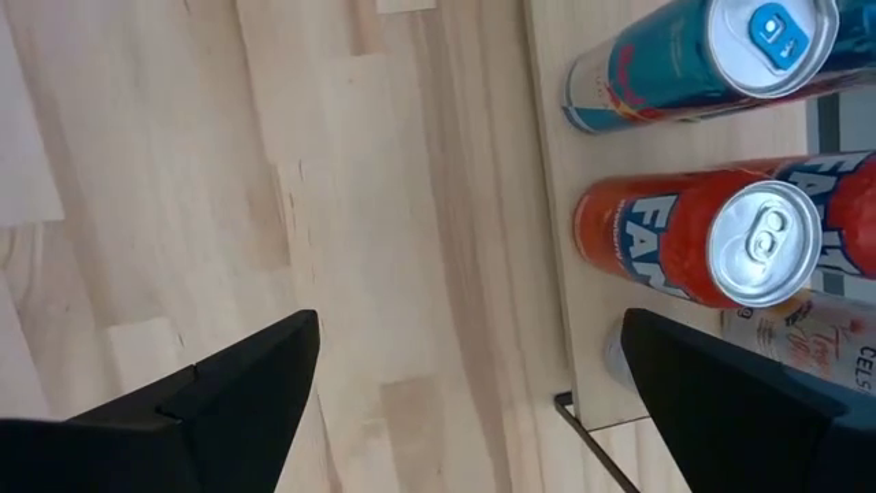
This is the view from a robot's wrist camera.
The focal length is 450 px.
Input: If the image is split into two equal columns numbered 0 and 1 from the right, which holds the blue can at [716, 54], column 0 or column 1?
Output: column 0
Input: Scanning this photo from top to bottom, which of the orange can at [706, 234] or the blue can at [716, 54] do you reach last?
Output: the orange can
